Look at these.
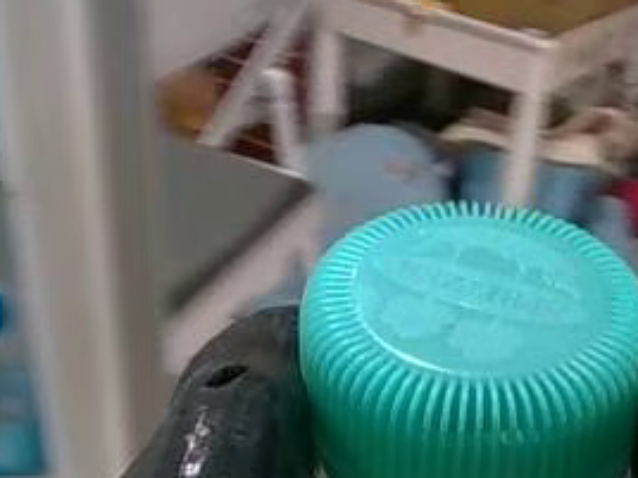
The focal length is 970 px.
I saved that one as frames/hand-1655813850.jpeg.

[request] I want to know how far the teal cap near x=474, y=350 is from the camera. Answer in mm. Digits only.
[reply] 78
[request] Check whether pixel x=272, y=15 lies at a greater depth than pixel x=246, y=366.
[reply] Yes.
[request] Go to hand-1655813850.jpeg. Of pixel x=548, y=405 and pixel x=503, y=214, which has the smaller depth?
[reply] pixel x=548, y=405
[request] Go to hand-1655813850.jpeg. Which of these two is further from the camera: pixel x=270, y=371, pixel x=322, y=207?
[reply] pixel x=322, y=207
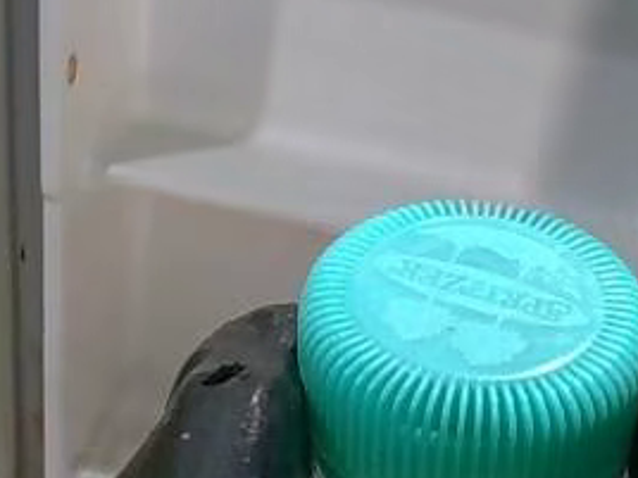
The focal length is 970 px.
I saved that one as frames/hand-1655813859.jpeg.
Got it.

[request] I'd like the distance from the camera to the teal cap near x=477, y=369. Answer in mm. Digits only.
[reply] 75
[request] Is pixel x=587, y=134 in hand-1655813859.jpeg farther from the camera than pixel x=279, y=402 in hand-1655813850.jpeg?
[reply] Yes.
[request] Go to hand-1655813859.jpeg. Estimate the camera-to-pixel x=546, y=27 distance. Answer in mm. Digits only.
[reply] 503
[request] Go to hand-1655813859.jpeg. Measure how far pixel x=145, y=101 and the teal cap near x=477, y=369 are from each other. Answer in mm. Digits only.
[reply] 499
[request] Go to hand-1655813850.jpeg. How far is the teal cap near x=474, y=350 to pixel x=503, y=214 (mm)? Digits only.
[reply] 26
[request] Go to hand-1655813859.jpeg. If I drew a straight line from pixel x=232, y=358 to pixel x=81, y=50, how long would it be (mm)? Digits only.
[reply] 443
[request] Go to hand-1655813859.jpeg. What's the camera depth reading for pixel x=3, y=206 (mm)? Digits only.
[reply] 647
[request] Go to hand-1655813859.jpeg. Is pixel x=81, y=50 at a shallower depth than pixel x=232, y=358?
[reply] No.
